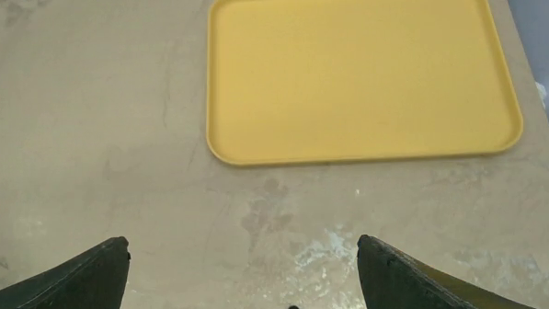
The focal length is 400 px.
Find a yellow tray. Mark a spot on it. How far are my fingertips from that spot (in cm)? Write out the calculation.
Where the fingertips would meet: at (238, 267), depth ≈ 14.8 cm
Yellow tray: at (357, 71), depth ≈ 42.6 cm
Forward = object depth - fingertip depth = 42.6 - 14.8 = 27.8 cm
Right of the fingertips ≈ 12.3 cm
Down from the fingertips ≈ -16.1 cm
Distance = √(forward² + right² + down²) = √(27.8² + 12.3² + (-16.1)²) = 34.4 cm
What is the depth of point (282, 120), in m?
0.413
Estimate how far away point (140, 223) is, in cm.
39.0
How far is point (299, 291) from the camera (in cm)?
35.7
